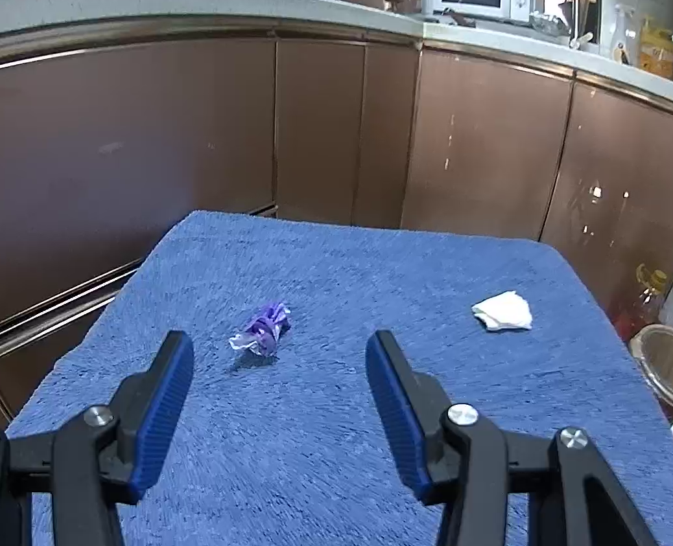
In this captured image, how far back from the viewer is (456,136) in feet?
3.437

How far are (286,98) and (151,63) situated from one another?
0.279 m

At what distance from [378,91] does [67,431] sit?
958 millimetres

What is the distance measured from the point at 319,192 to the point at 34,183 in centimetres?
58.6

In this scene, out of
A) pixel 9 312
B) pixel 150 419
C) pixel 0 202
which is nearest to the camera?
pixel 150 419

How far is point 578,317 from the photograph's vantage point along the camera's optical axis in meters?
0.426

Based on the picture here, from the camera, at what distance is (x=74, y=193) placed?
395 millimetres

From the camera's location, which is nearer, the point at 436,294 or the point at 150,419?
the point at 150,419

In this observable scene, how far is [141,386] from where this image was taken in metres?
0.087

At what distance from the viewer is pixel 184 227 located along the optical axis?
527mm

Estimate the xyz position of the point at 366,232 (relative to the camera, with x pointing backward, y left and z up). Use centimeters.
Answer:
(-55.9, -4.3, 5.7)

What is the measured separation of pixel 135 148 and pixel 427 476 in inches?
19.83

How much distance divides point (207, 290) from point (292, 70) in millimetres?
429

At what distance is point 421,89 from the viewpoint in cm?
103.8

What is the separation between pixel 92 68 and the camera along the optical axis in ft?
1.135

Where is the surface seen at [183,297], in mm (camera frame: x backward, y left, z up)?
(-402, 161, -28)

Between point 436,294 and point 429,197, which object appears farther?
point 429,197

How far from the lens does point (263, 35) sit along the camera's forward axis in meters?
0.537

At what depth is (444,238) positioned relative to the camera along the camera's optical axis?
565 mm

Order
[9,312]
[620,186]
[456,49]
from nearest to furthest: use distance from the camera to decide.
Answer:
[9,312] → [620,186] → [456,49]

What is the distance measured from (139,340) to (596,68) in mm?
1079

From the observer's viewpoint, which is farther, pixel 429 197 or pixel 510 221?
pixel 429 197

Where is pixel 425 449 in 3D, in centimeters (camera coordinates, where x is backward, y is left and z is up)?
(-7.8, -2.0, -3.8)
